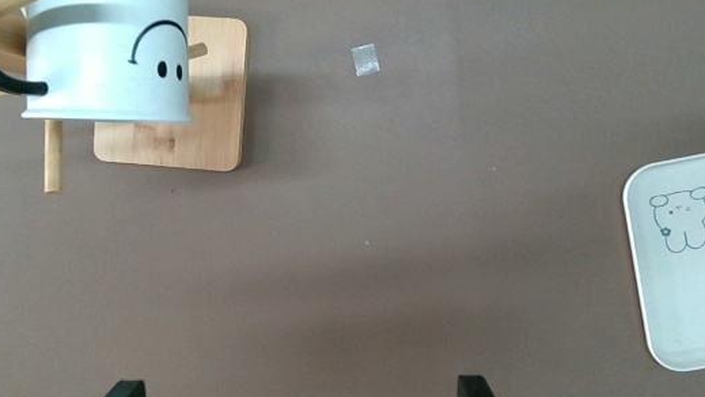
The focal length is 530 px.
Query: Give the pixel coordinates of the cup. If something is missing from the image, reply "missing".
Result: [110, 42]
